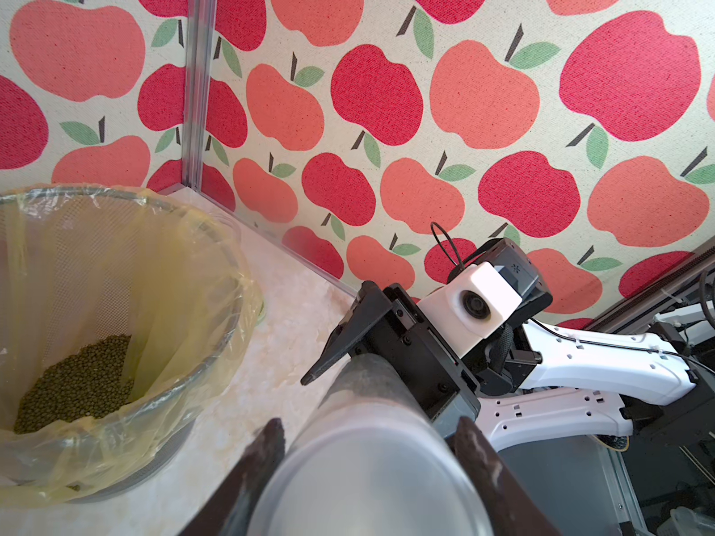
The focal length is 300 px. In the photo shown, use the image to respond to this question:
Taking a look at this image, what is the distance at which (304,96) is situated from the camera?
23.99 inches

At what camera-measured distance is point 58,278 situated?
33.5cm

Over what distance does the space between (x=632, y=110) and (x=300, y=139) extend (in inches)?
23.33

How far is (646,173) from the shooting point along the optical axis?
1.572ft

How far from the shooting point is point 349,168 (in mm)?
653

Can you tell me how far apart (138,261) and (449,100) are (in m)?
0.526

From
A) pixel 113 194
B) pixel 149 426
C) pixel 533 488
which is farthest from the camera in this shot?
pixel 533 488

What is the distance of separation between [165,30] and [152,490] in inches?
27.68

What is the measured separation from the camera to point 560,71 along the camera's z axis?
17.66 inches

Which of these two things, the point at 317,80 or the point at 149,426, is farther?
the point at 317,80

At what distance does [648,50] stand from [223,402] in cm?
79.8

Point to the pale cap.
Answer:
(364,463)

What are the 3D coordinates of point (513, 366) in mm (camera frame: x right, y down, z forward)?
(162, 95, 304)

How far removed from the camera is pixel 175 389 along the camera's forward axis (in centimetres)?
23.2

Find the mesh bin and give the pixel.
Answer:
[205,362]

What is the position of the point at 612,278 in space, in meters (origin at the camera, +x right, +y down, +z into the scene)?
(0.522, 0.021, 0.589)

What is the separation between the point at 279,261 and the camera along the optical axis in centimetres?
72.8

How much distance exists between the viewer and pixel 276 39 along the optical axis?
1.888 feet

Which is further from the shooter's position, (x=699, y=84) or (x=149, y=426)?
(x=699, y=84)
